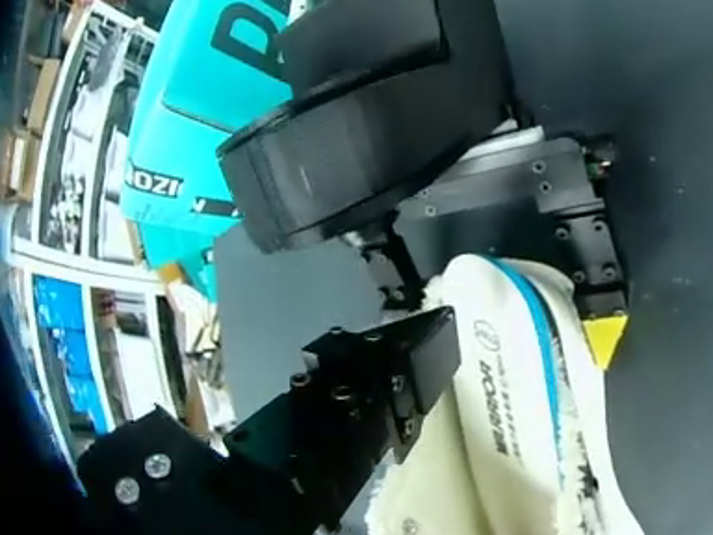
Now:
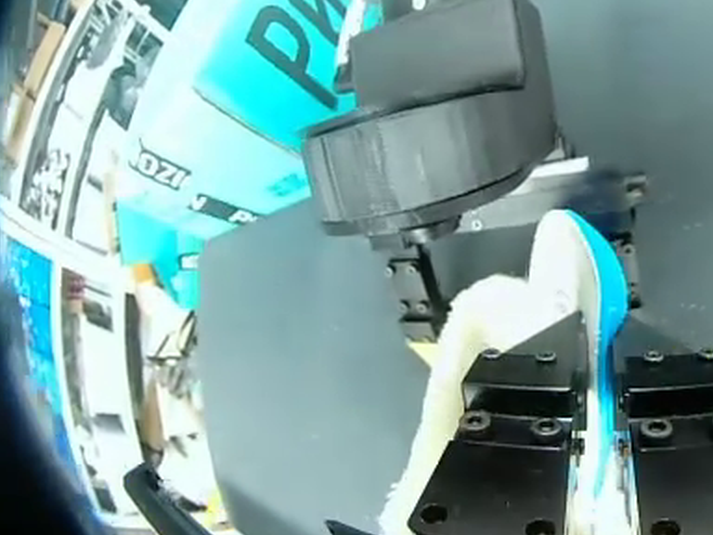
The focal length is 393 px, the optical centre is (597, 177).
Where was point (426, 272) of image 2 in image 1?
[399, 257]
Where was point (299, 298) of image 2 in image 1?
[298, 288]
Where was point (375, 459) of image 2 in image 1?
hidden
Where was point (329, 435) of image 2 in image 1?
hidden
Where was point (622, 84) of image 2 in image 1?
[599, 33]
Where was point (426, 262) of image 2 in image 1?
[399, 247]
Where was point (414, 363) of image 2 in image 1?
hidden
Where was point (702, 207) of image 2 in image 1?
[693, 166]
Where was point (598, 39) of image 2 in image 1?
out of view
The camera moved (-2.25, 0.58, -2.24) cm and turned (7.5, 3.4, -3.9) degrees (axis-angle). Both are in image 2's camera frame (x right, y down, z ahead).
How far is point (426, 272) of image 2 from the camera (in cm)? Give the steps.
In image 1: (399, 257)
Lens distortion: too large to triangulate
Depth by eye ≈ 17.1 cm
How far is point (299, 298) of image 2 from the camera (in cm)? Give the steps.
In image 1: (298, 288)
Lens distortion: too large to triangulate
Depth by eye ≈ 22.6 cm
